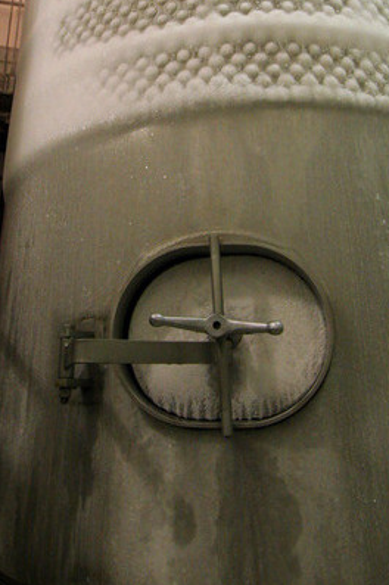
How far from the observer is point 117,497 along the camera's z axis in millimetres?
1257

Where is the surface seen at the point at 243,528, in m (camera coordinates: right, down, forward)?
(0.09, 0.41, 1.18)

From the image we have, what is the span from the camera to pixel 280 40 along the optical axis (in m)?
1.28

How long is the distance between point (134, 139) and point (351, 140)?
1.62ft

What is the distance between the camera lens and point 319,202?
1.25 metres

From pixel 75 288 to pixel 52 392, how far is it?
232mm

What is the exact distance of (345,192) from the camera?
1259 millimetres

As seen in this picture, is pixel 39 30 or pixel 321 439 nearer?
pixel 321 439

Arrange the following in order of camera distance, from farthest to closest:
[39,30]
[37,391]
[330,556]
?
[39,30] → [37,391] → [330,556]

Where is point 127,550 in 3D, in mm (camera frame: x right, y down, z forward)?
(-128, 468, 1238)

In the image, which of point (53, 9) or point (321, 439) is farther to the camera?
point (53, 9)

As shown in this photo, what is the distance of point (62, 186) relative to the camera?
1443 mm

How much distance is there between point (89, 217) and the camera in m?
1.37

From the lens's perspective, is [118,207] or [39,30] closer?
[118,207]

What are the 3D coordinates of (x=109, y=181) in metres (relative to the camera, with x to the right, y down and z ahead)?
(-0.20, -0.26, 1.35)

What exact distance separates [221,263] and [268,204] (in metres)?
0.16

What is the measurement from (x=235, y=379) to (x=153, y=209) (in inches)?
15.4

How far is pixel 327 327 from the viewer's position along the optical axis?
1.19 meters

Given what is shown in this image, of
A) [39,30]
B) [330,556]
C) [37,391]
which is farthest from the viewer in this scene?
[39,30]

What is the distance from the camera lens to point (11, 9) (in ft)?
11.9

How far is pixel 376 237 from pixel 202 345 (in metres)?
0.44

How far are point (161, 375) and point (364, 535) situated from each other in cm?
46

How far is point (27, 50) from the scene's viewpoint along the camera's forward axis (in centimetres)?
176
